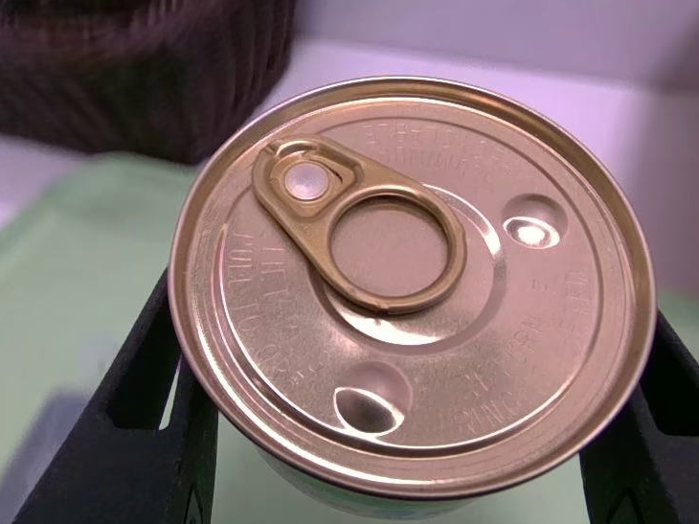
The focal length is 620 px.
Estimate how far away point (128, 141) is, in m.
0.32
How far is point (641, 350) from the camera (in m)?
0.08
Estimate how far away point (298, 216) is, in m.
0.09
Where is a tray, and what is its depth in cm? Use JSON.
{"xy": [10, 339], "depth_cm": 27.4}
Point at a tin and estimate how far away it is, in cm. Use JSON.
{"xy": [415, 282], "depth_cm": 8.9}
